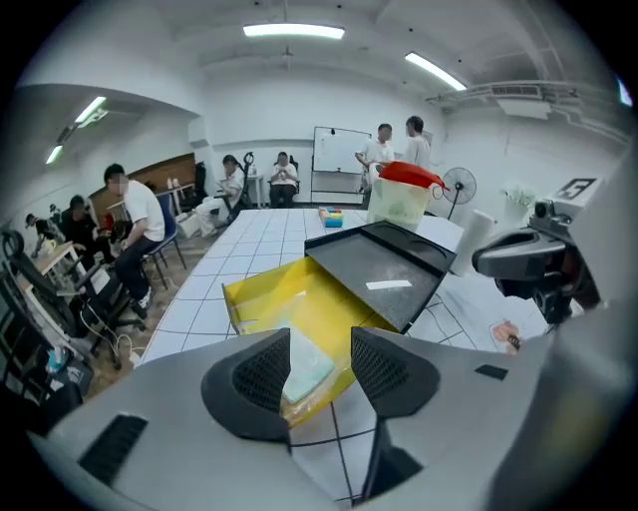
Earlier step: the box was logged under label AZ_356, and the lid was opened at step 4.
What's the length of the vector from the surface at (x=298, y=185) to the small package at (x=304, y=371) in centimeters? Around 333.9 cm
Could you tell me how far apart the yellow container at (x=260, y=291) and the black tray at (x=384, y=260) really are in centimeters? Around 22.2 cm
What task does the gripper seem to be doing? Packing or unpacking a yellow box
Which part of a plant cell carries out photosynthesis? The chloroplast
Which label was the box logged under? The box was logged under label AZ_356.
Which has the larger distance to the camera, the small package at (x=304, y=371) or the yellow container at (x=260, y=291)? The yellow container
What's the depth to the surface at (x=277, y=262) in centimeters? Around 33.7 cm
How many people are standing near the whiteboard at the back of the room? Two people
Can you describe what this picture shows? A robot gripper is over a white tiled table holding an open yellow box with a black lid, with several people sitting and standing in the white room behind it.
